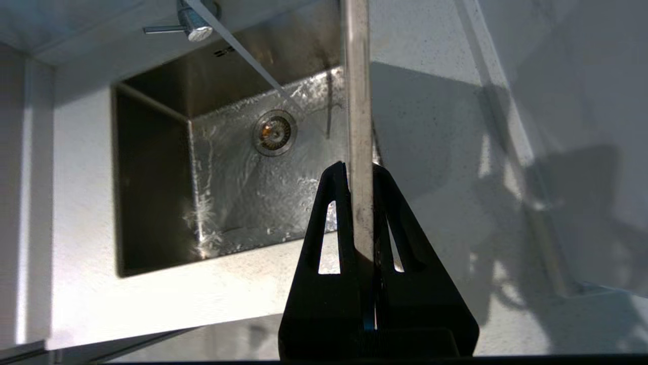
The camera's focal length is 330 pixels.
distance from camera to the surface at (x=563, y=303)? 14.4 in
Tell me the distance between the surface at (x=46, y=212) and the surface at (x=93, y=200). 4.0 in
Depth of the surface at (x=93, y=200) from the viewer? 25.2 in
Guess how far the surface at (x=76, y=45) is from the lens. 26.2 in
